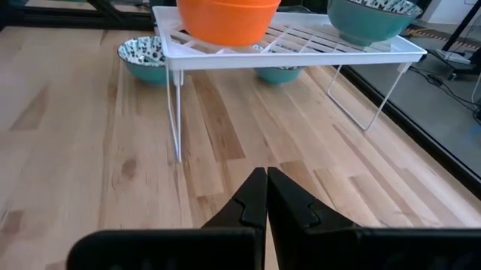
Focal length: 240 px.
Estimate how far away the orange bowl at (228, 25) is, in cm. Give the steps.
Real size ≈ 9.2 cm
Edge pixels: (183, 23), (269, 23)
Size in pixels = 269 − 183 = 86 px
Distance from the camera = focal length × real size / size in pixels = 240 × 9.2 / 86 = 25.7 cm
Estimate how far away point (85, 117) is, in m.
0.362
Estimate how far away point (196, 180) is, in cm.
31.0
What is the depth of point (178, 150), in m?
0.326
